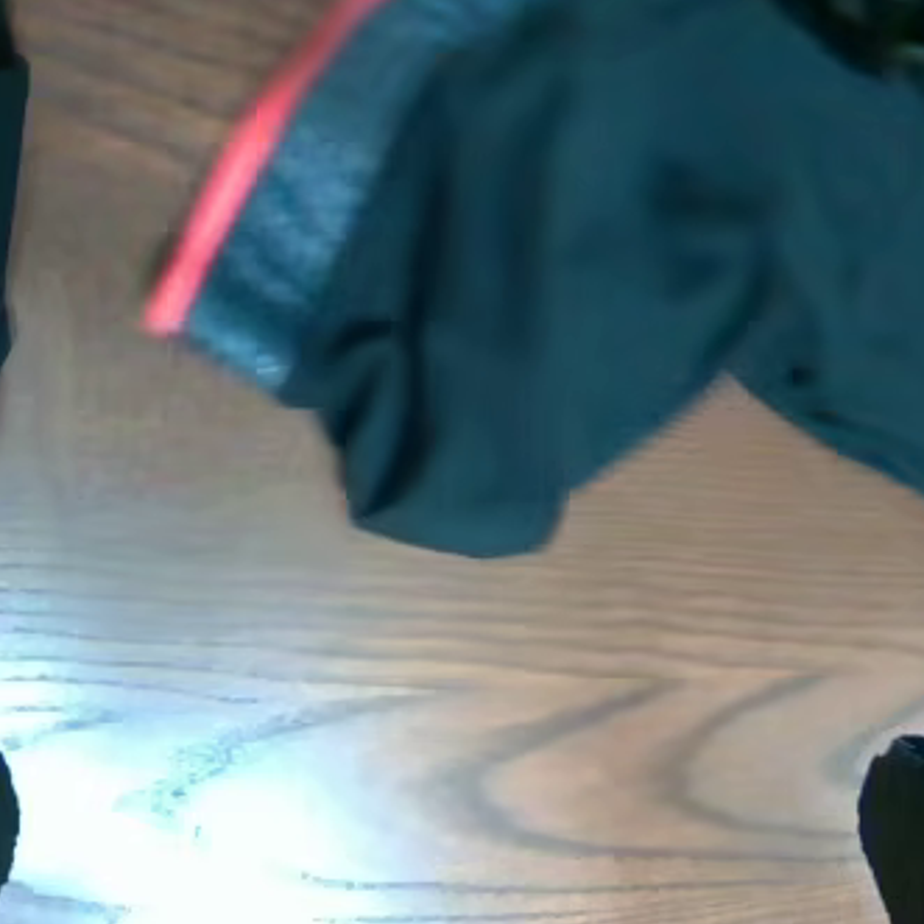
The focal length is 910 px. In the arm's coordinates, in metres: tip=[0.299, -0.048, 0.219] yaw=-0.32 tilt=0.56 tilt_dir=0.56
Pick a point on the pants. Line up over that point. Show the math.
Pants: pixel (662, 272)
Where the gripper would land: (184, 543)
Gap right in the picture ≈ 0.186 m
Gap up in the picture ≈ 0.105 m
Picture right, in the arm's axes = (cos(yaw), sin(yaw)) = (cos(-0.32), sin(-0.32)) = (0.949, -0.315)
Picture up, in the arm's axes = (-sin(yaw), cos(yaw)) = (0.315, 0.949)
Move = gap right × picture right + gap up × picture up = 0.186 × (0.949, -0.315) + 0.105 × (0.315, 0.949) = (0.210, 0.041) m
Target = tip + move = (0.299, -0.048) + (0.210, 0.041) = (0.509, -0.007) m
Length of the move = √(0.210² + 0.041²) = 0.214 m
Lined up before moving (within 0.02 m)? 0.214 ≥ 0.02, so no
